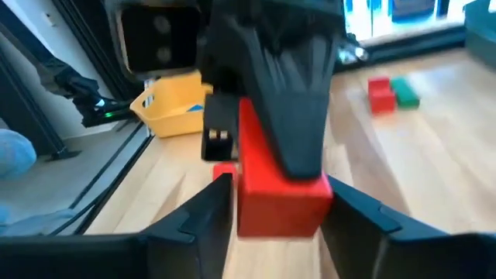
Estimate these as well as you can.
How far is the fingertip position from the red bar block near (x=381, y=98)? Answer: approx. 31.2 centimeters
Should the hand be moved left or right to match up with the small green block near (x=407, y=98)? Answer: right
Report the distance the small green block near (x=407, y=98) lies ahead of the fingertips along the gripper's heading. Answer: approx. 26.0 centimeters
